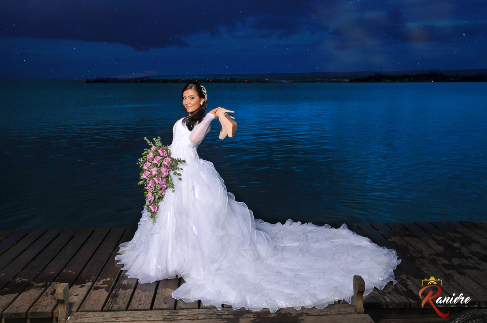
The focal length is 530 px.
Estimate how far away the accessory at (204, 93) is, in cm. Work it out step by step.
Edge pixels: (201, 84), (206, 101)
Actual span ≈ 13.8 cm
Apparent span = √((206 − 201)² + (101 − 84)²) = 18 px
Distance from the camera = focal length × actual span ÷ apparent span = 530 × 13.8 ÷ 18 = 406.3 cm
